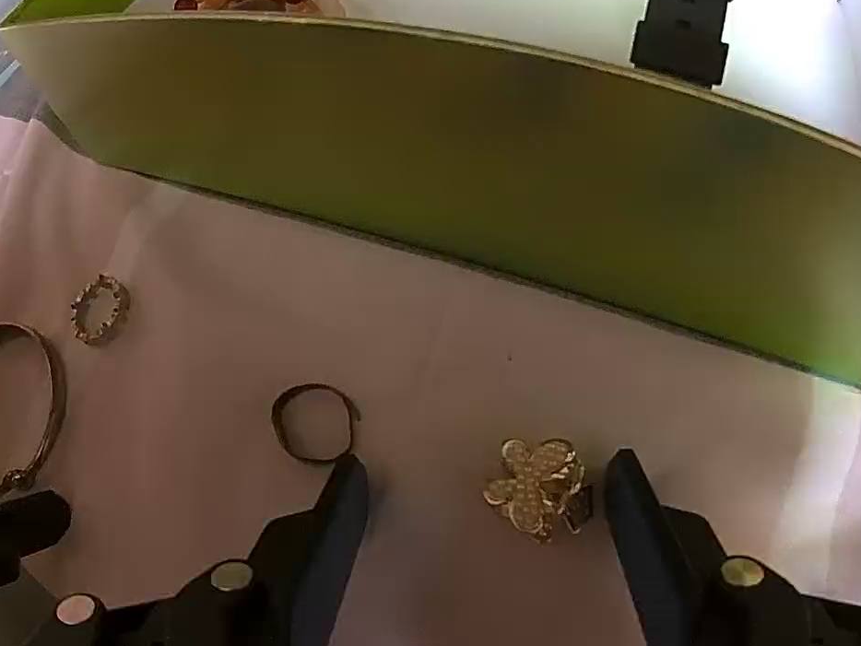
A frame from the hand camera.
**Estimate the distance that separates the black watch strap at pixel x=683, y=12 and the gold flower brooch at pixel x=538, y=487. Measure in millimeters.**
108 mm

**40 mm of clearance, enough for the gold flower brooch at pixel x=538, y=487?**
yes

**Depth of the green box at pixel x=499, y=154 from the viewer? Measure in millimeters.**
The camera is 103 mm from the green box at pixel x=499, y=154.

